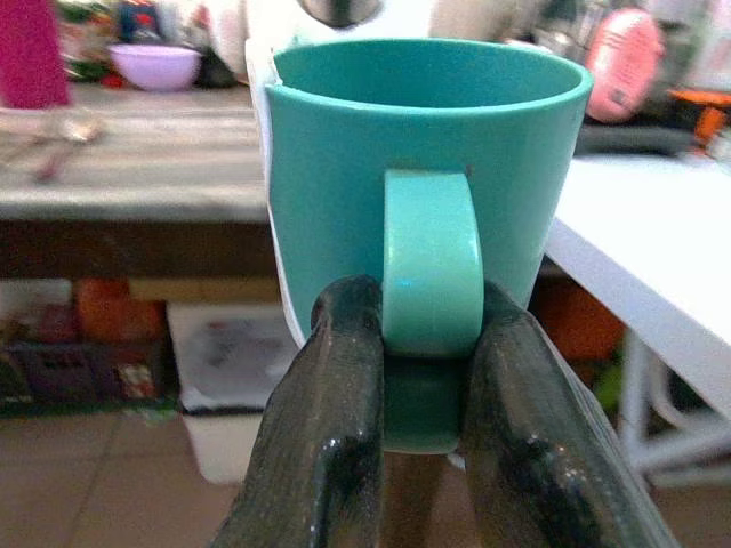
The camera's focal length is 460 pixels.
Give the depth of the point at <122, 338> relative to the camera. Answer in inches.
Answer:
Looks like 38.4in.
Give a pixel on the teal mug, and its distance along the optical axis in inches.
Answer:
<424, 171>, 3.3in
